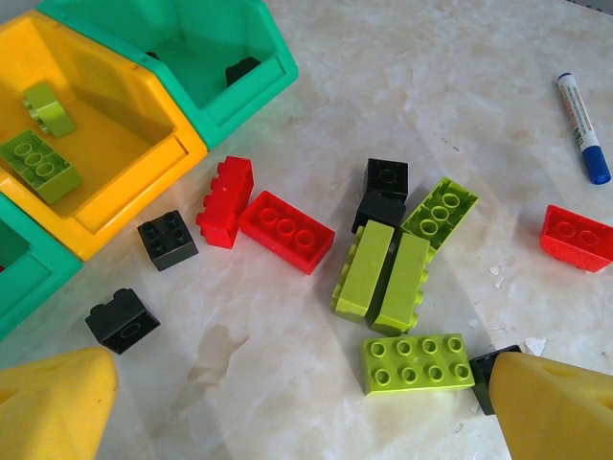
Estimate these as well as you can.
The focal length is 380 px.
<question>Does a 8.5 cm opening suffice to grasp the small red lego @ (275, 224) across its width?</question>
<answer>Yes.</answer>
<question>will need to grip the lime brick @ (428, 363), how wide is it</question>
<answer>3.1 cm.</answer>
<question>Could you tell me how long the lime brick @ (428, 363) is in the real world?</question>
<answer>6.4 cm.</answer>
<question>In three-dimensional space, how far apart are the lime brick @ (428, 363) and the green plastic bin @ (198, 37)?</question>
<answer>36.4 cm.</answer>
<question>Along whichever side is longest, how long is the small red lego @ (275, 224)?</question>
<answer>6.6 cm.</answer>
